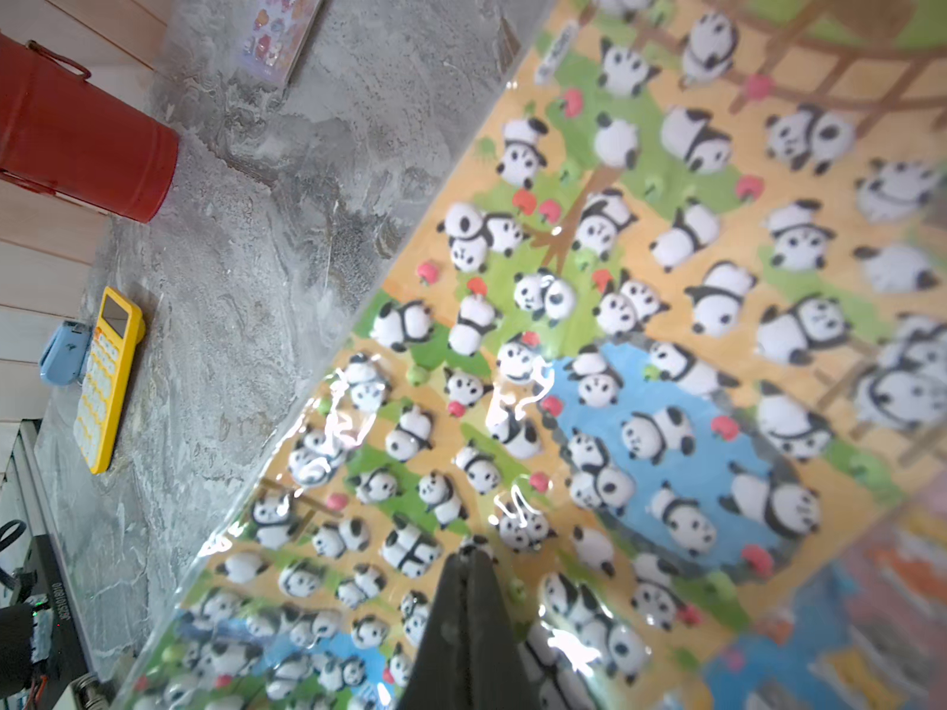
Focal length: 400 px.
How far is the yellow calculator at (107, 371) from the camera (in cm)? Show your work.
Physical size ≈ 14.2 cm
Edge pixels: (84, 458), (127, 300)
Size in pixels = √((127 − 84)² + (458 − 300)²) = 164 px
Distance = focal length × physical size ÷ size in pixels = 400 × 14.2 ÷ 164 = 34.6 cm
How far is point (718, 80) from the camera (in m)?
0.079
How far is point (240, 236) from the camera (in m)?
0.284
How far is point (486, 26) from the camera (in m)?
0.184
